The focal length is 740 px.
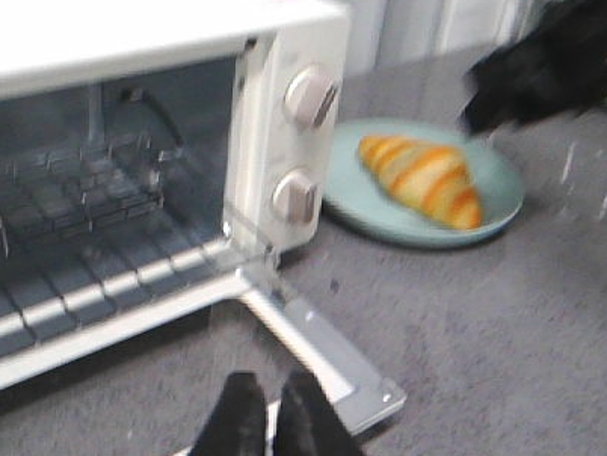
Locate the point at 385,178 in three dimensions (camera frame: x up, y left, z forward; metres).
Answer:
(0.044, -0.074, 0.675)

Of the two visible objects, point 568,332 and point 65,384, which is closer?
point 65,384

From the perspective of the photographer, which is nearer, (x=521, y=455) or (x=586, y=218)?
(x=521, y=455)

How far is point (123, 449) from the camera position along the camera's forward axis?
0.417 metres

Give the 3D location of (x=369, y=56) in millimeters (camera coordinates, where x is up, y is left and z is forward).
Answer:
(214, -82, 929)

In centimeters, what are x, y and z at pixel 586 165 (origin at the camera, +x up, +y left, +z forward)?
(6.4, -28.9, 77.7)

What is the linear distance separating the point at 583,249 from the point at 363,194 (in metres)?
0.192

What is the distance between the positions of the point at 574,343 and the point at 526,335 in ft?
0.112

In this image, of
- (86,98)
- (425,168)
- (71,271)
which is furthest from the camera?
(425,168)

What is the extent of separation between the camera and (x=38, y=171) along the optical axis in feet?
1.825

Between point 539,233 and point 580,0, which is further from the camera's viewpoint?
point 539,233

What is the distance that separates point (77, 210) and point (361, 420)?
10.32 inches

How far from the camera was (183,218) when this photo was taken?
0.546 meters

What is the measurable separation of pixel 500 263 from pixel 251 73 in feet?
0.935

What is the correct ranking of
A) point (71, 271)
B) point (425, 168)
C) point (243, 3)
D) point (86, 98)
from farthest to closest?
point (425, 168) → point (86, 98) → point (71, 271) → point (243, 3)

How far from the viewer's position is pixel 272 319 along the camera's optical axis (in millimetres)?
472

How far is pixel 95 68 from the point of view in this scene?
1.214 ft

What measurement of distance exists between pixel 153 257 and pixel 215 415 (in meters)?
0.418

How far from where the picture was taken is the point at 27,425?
16.59 inches

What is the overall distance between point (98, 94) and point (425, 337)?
0.984 feet

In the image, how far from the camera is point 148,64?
389mm

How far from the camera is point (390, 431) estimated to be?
455mm

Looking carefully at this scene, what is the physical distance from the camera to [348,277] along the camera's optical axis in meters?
0.576
